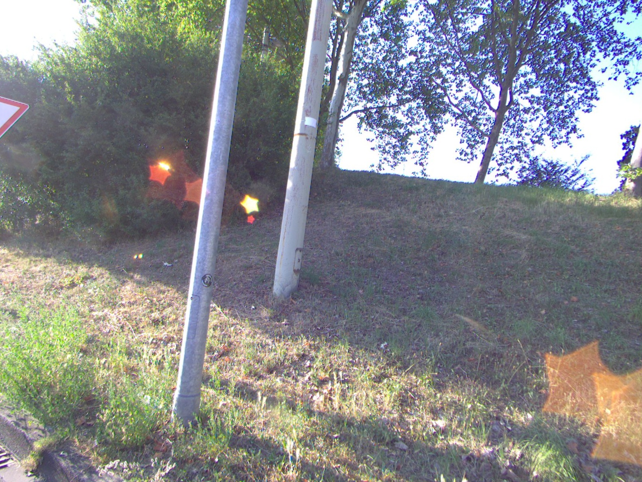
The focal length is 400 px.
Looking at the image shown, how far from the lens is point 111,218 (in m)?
8.69

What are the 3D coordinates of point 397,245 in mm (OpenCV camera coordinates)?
(1513, 83, 7945)

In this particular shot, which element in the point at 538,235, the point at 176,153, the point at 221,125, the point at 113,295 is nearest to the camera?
the point at 221,125

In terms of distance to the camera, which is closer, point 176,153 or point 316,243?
point 316,243

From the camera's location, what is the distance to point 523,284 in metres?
6.22

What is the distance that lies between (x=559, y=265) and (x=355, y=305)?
3.89 m

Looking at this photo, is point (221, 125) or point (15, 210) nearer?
point (221, 125)

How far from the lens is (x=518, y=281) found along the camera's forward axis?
20.8 ft

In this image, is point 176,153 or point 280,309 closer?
point 280,309

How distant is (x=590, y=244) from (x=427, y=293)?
3.98 m

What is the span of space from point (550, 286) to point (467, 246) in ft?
5.86

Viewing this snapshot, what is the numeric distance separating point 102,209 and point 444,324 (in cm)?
700

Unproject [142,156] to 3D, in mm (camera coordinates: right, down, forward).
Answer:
(-3982, -1820, 8765)

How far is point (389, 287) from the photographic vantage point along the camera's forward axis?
613cm

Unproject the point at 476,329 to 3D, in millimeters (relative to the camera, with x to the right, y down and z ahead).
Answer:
(1865, 1025, 4805)

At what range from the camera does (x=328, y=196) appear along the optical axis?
454 inches

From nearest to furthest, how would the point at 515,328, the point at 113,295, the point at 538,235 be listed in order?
1. the point at 515,328
2. the point at 113,295
3. the point at 538,235

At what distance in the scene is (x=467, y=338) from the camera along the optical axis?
4.60m

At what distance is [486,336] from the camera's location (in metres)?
4.65

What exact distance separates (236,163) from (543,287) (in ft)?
23.8

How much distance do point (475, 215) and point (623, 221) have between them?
9.51 ft

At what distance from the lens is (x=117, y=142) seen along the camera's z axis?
8.66m

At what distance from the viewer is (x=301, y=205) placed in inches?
222
